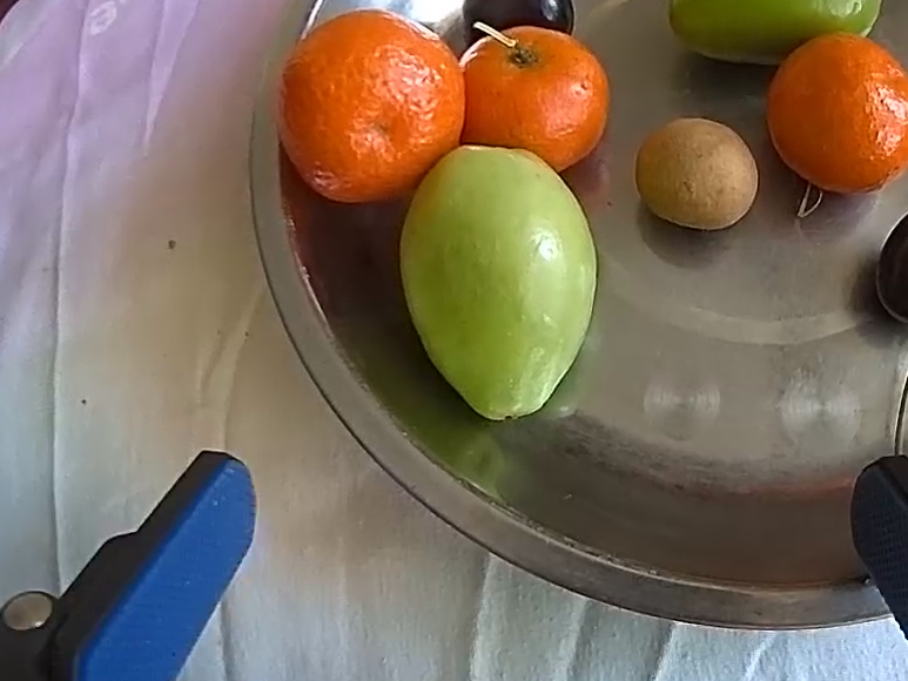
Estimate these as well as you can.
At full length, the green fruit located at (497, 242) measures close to 5 cm.
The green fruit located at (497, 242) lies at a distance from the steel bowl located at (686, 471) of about 6 cm.
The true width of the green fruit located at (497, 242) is 4 cm.
